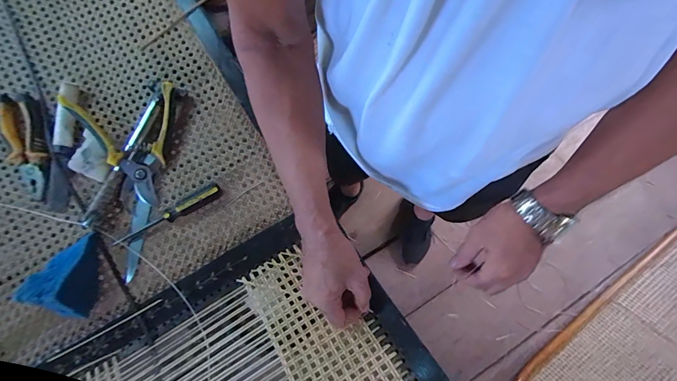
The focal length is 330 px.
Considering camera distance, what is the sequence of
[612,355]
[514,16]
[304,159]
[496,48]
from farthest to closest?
[612,355], [304,159], [496,48], [514,16]

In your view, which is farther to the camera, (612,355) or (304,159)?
(612,355)

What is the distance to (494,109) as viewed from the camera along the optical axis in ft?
0.849

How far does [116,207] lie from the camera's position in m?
0.483

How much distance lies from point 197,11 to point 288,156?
333 mm

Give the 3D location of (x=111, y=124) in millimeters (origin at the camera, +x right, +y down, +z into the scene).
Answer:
(-344, -100, 503)

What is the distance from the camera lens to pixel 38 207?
477mm

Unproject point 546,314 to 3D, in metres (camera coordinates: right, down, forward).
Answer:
(0.772, 0.462, 1.249)

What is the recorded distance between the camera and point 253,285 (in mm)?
489

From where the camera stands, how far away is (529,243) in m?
0.383

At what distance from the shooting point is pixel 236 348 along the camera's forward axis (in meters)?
0.448

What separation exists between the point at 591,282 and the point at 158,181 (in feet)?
4.944

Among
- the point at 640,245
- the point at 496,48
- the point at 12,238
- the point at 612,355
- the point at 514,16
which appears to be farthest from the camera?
the point at 640,245

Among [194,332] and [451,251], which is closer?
[194,332]

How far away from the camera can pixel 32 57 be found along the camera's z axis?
1.648 ft

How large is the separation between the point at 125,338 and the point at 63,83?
1.269 feet

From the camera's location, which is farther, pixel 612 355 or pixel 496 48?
pixel 612 355

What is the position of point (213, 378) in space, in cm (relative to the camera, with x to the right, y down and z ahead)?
(-16.2, 24.4, 43.1)

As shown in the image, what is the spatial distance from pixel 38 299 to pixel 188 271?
0.170 meters

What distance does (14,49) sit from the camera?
501mm

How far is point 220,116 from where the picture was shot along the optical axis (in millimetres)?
517

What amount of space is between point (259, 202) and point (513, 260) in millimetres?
349

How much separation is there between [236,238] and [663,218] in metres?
1.689
